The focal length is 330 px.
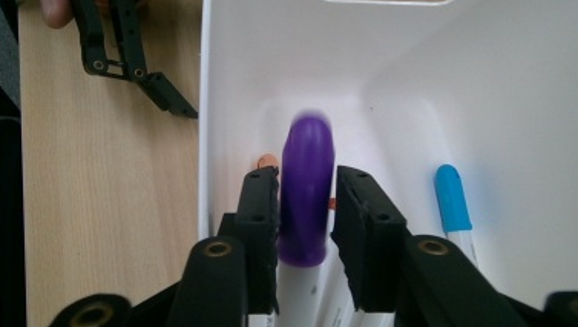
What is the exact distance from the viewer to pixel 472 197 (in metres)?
0.233

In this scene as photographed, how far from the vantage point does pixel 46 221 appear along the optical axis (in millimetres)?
205

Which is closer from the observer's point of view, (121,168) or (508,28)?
(508,28)

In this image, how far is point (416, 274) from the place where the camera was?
2.46 inches

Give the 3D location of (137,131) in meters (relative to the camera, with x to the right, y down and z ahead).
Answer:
(-0.107, -0.023, 0.230)

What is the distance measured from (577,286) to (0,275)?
36.9 centimetres

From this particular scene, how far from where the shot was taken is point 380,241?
0.240ft

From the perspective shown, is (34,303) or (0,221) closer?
(34,303)

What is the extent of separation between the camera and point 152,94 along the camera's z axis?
0.209m

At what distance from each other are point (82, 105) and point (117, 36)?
0.065 m

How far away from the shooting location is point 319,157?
9.9 cm

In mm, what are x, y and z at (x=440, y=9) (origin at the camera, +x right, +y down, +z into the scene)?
(86, -87, 192)

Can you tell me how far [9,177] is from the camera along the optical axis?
0.873 ft

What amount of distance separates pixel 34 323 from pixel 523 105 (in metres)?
0.313

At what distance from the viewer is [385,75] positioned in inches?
9.56

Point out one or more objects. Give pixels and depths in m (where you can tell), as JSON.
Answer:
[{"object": "orange cap", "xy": [266, 161]}, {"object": "purple-capped marker", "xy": [307, 186], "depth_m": 0.096}, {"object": "white bin", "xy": [491, 85], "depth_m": 0.213}, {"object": "blue-capped marker", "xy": [449, 197], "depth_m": 0.226}]

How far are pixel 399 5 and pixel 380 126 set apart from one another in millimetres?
90

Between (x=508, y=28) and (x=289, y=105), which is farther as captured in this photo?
(x=289, y=105)
